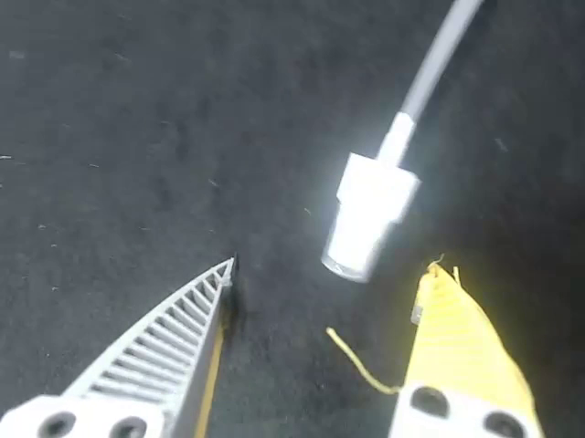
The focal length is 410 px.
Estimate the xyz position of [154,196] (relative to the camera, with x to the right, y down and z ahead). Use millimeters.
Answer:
(-58, -8, 190)

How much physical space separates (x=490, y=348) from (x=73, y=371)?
0.646ft

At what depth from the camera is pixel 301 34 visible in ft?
0.541

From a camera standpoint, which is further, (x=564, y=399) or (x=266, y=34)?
(x=266, y=34)

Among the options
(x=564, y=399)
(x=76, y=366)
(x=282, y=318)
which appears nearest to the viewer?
(x=564, y=399)

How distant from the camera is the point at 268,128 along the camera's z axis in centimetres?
16.9

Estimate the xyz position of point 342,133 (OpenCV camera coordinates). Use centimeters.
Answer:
(2.3, -3.1, 15.8)

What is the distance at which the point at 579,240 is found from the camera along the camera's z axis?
0.130 metres

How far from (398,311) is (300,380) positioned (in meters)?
0.048

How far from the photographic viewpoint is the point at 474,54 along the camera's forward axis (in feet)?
0.466

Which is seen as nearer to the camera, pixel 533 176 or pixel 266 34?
pixel 533 176

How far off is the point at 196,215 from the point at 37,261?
9.9 cm

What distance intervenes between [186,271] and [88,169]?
2.94 inches

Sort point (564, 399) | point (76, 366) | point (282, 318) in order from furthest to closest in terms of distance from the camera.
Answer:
point (76, 366) → point (282, 318) → point (564, 399)

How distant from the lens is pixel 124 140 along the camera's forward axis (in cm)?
19.6

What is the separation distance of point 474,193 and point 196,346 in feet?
0.339

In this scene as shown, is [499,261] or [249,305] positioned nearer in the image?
[499,261]

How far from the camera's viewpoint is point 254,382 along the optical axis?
17.1 cm

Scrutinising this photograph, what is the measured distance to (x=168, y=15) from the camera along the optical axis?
0.620 feet

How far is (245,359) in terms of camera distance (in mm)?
173

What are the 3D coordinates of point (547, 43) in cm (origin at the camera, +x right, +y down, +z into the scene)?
(8.6, -5.5, 13.4)

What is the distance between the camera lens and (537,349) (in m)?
0.134

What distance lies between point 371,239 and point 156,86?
0.119m
